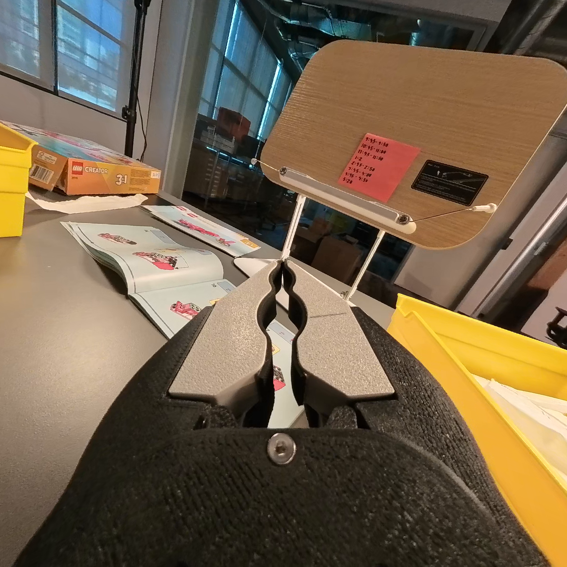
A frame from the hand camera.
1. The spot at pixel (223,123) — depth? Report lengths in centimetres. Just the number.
370.3
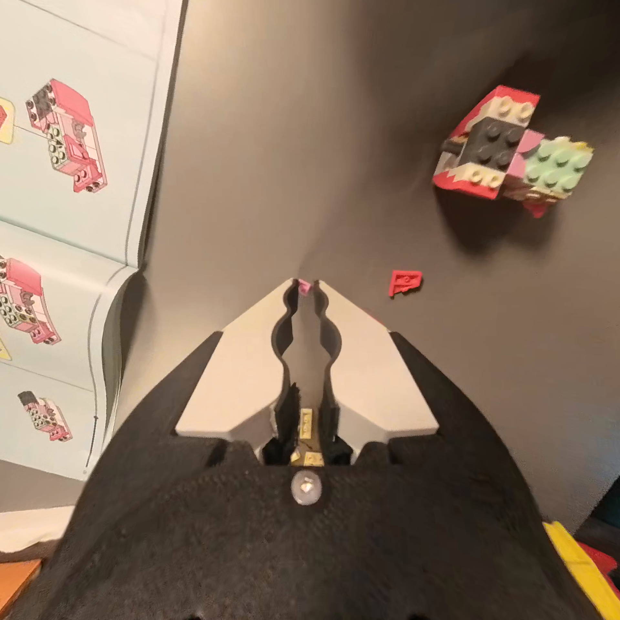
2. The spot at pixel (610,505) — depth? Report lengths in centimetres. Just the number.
32.3
